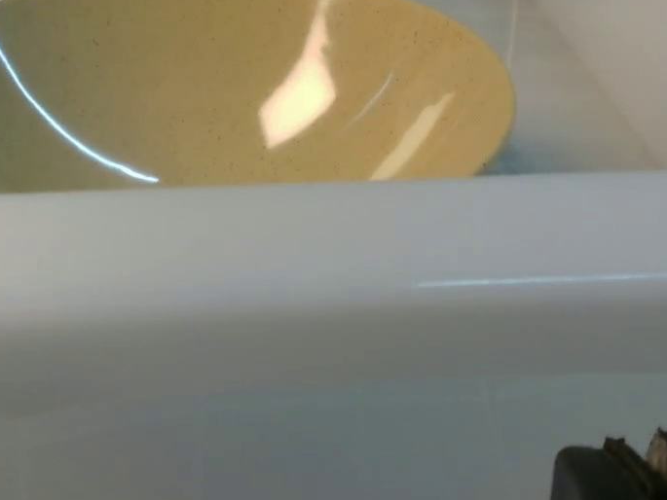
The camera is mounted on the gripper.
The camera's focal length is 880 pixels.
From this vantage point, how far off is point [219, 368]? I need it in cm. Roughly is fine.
13

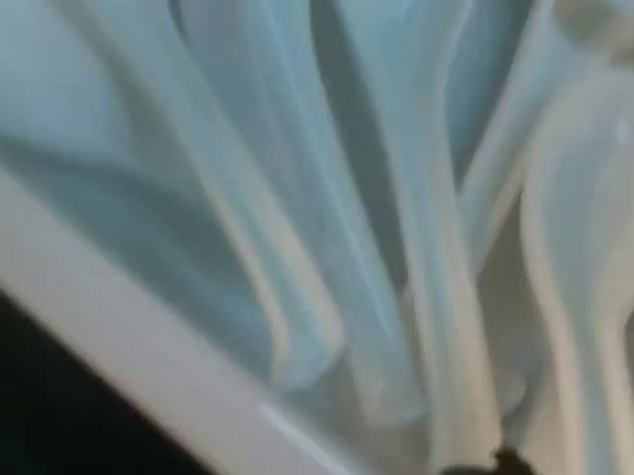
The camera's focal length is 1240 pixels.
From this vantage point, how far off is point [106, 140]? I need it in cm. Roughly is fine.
27

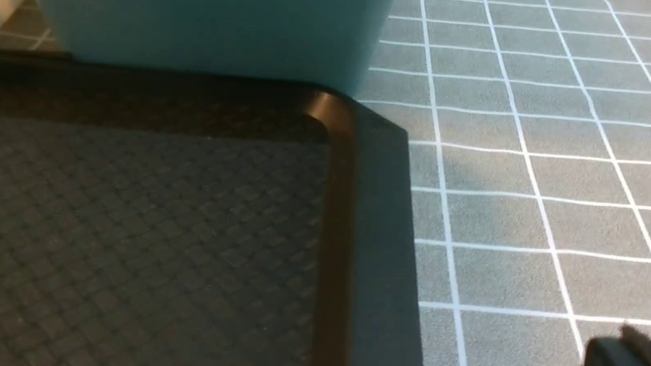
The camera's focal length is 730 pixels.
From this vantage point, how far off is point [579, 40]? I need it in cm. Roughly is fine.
51

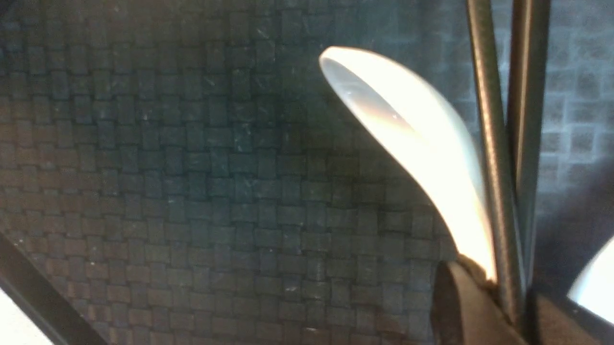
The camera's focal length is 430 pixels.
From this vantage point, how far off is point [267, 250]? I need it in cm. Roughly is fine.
19

